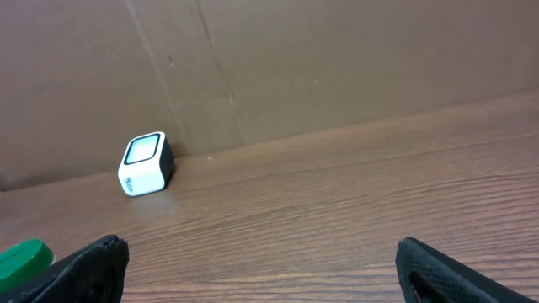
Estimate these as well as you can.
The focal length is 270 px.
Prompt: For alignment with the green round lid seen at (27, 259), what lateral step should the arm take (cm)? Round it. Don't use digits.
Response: left: twenty-eight centimetres

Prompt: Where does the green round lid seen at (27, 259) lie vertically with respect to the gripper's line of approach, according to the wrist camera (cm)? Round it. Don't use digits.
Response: down: seventeen centimetres

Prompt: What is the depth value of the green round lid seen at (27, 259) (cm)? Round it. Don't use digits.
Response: thirty-one centimetres

